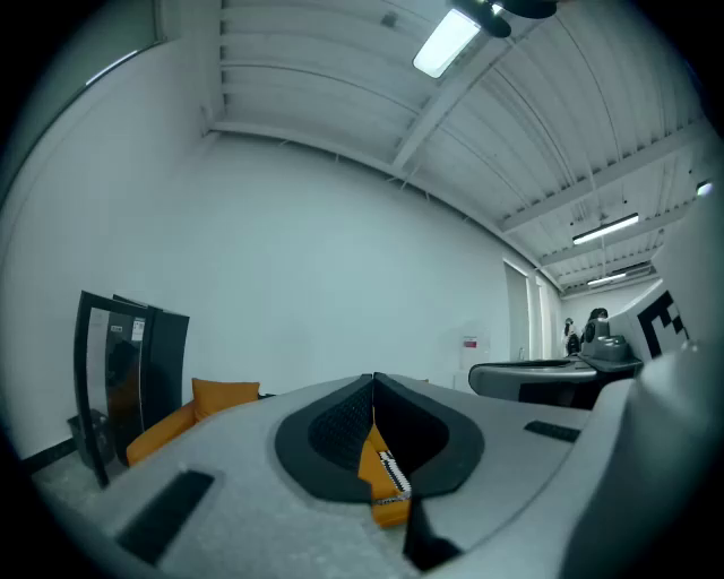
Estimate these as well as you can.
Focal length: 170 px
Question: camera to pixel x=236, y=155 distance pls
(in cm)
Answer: around 106.5 cm

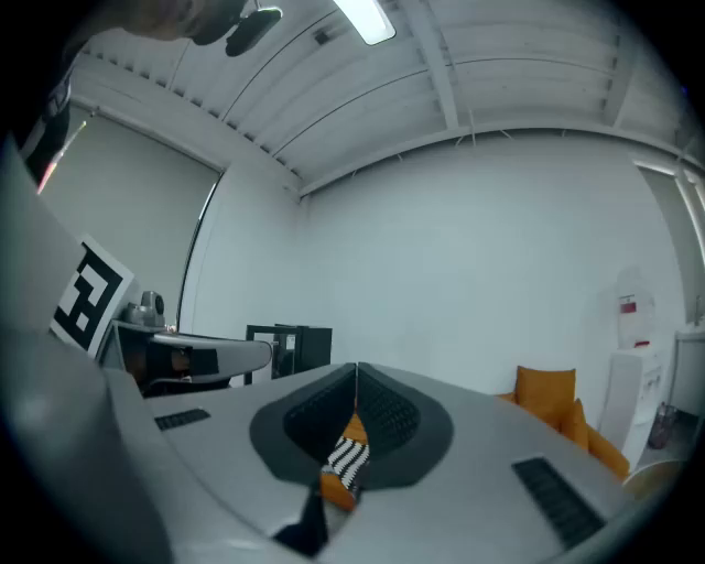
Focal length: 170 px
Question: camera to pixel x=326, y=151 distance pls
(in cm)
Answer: around 154.4 cm

